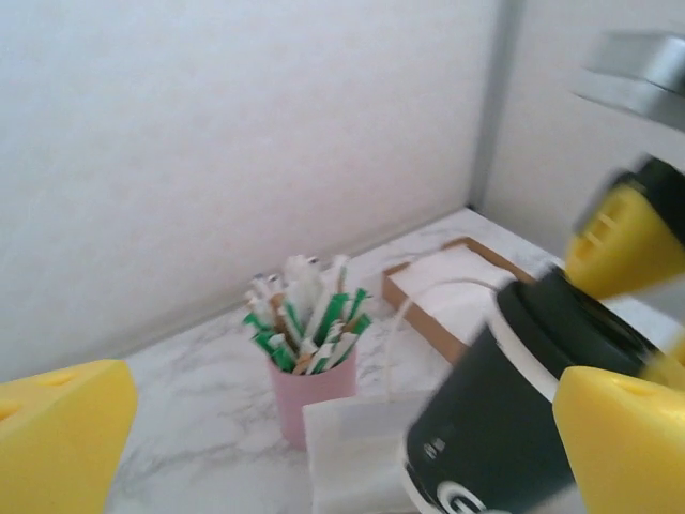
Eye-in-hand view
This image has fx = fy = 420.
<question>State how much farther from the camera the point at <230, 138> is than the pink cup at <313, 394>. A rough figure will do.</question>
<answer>152mm</answer>
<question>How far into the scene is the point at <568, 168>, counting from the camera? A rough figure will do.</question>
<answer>834mm</answer>
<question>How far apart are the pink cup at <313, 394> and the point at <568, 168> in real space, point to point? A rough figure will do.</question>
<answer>699mm</answer>
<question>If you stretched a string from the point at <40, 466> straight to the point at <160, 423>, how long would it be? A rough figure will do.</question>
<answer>578mm</answer>
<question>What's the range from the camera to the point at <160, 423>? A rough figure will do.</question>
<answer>573mm</answer>
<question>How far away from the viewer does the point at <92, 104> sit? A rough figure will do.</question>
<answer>494mm</answer>
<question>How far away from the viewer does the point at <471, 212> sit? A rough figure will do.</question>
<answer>1005mm</answer>
